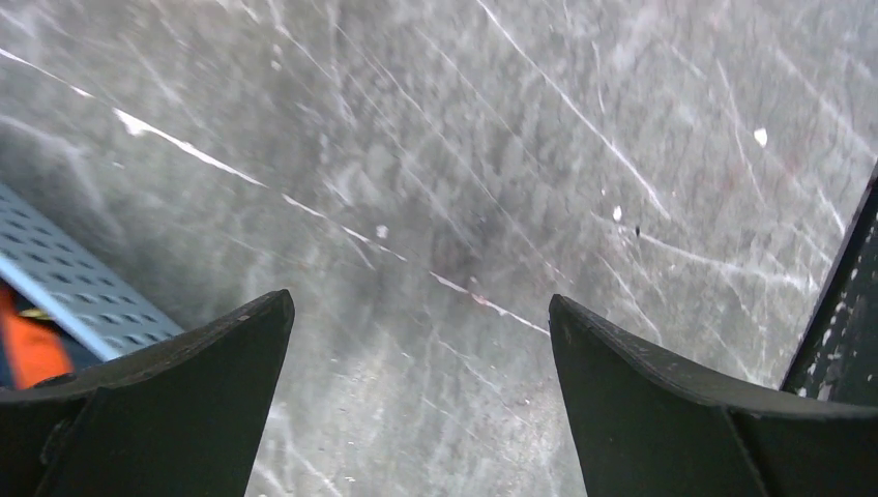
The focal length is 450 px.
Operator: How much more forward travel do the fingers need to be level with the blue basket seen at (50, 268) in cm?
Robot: Around 3.6 centimeters
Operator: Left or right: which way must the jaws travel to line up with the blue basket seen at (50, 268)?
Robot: Left
